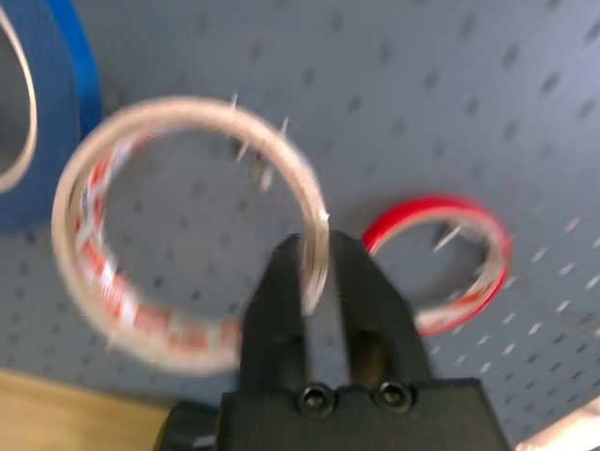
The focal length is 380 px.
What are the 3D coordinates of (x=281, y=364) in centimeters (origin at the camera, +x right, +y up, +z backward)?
(-0.4, -3.0, -8.2)

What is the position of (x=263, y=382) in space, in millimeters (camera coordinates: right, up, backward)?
(-8, -33, -78)

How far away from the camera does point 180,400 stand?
388 mm

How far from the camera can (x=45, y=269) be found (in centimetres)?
30.0

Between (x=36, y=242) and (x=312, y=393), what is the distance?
0.300 metres

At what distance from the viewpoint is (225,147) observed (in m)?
0.254

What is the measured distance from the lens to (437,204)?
0.276 meters

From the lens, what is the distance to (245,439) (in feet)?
0.199

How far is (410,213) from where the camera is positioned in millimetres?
276

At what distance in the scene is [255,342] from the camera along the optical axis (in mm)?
87

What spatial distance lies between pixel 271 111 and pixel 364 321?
181 mm

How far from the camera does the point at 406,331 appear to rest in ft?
0.290

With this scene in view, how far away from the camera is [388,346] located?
0.085 meters

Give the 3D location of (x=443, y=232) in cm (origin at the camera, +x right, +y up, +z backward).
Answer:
(11.4, -0.5, -30.0)
